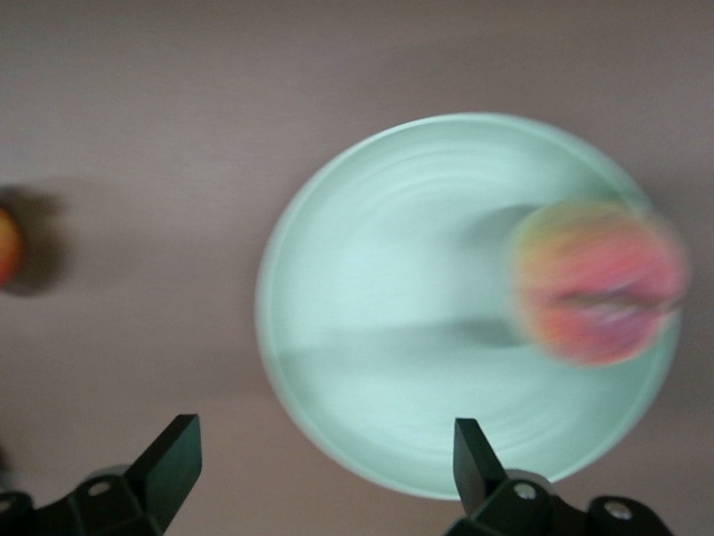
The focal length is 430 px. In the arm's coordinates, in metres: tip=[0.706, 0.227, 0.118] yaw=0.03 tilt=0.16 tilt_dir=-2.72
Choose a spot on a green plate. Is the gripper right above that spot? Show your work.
Green plate: at (387, 337)
Spot straight below the gripper: (368, 330)
Offset right in the picture: about 0.012 m
Offset up in the picture: about -0.004 m
Picture right, in the arm's axes = (cos(yaw), sin(yaw)) = (cos(0.03), sin(0.03)) = (1.000, 0.030)
Picture up, in the arm's axes = (-sin(yaw), cos(yaw)) = (-0.030, 1.000)
Move = offset right * picture right + offset up * picture up = 0.012 * (1.000, 0.030) + (-0.004) * (-0.030, 1.000) = (0.012, -0.004) m
New position = tip + move = (0.706, 0.227) + (0.012, -0.004) = (0.718, 0.223) m
Distance to move = sqrt(0.012^2 + (-0.004)^2) = 0.013 m
Lined up (within 0.02 m)? 0.013 < 0.02, so yes
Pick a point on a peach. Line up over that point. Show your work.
Peach: at (600, 268)
Spot straight below the gripper: (368, 330)
Offset right in the picture: about 0.113 m
Offset up in the picture: about 0.053 m
Picture right, in the arm's axes = (cos(yaw), sin(yaw)) = (cos(0.03), sin(0.03)) = (1.000, 0.030)
Picture up, in the arm's axes = (-sin(yaw), cos(yaw)) = (-0.030, 1.000)
Move = offset right * picture right + offset up * picture up = 0.113 * (1.000, 0.030) + 0.053 * (-0.030, 1.000) = (0.111, 0.056) m
New position = tip + move = (0.706, 0.227) + (0.111, 0.056) = (0.817, 0.283) m
Distance to move = sqrt(0.111^2 + 0.056^2) = 0.124 m
Lined up before the move (within 0.02 m)? 0.124 >= 0.02, so no
